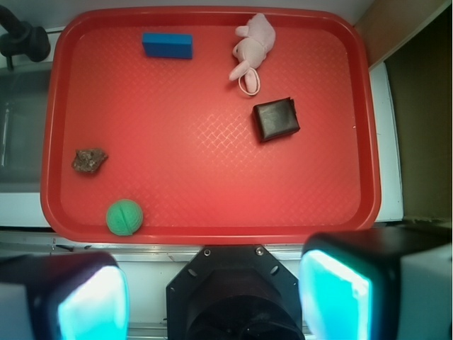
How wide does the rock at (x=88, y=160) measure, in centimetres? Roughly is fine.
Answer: Around 4 centimetres, I'd say.
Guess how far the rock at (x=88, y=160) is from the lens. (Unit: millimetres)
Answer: 276 millimetres.
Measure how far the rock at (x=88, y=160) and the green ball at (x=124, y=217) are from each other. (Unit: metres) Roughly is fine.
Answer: Close to 0.09 metres.
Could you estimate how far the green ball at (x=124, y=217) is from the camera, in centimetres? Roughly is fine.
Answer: About 25 centimetres.
